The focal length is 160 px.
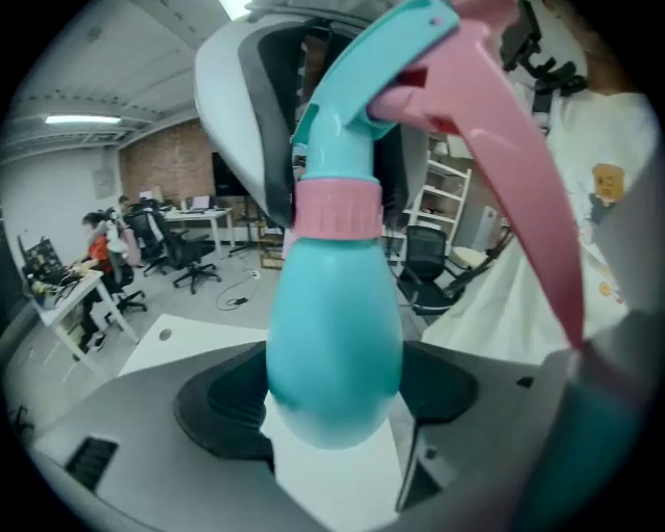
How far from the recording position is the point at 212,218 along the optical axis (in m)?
2.054

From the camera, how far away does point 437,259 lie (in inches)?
55.62

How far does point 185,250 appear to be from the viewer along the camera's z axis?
4.643ft

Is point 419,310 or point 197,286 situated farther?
point 197,286

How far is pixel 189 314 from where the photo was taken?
1.320 m

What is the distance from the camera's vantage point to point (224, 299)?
63.65 inches

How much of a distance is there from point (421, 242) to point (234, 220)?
3.080 metres

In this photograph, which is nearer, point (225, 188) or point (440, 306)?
point (440, 306)

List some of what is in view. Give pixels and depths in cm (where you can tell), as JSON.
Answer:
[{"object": "pink collar", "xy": [335, 211], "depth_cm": 4.5}, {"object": "pink trigger", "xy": [509, 178]}]

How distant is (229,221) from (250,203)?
587mm

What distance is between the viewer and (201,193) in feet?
7.801

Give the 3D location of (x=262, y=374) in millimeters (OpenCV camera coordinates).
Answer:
(-32, 51, 61)

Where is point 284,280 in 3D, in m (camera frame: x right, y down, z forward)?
(-0.018, 0.006, 0.058)

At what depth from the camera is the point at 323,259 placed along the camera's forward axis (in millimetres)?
50

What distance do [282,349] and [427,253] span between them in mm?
1688

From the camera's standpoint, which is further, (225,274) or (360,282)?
(225,274)

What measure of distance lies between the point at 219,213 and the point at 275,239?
1.082m

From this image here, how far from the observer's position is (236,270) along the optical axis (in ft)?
7.026
